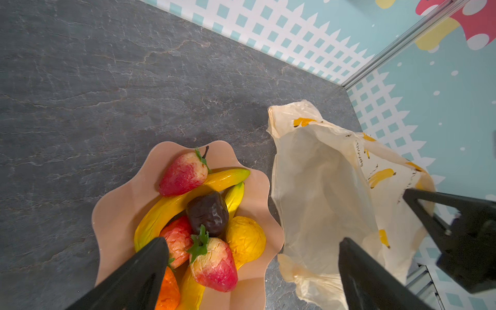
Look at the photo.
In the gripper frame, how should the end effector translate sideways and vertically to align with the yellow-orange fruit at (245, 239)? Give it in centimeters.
left by 0.5 cm, down by 12.3 cm
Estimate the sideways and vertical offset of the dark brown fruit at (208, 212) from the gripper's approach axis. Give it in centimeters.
left by 5.5 cm, down by 8.5 cm
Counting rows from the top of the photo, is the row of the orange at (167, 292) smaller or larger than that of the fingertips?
larger
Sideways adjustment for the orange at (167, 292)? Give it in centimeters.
left by 8.7 cm
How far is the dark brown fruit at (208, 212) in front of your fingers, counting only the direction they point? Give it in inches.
~4.4 in
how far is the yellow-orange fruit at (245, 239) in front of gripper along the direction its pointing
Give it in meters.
~0.101 m
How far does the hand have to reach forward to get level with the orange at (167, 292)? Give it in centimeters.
~4.0 cm
